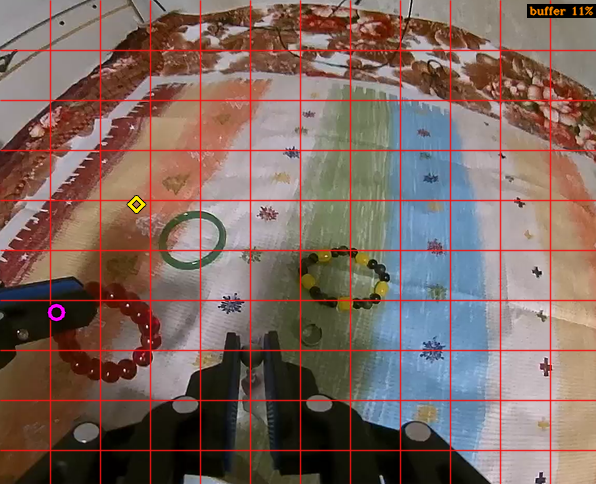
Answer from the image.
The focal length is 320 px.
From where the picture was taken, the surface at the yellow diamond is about 37 centimetres away.
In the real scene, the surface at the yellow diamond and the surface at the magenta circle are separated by 29 centimetres, point to point.
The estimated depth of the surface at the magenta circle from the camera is 10 centimetres.
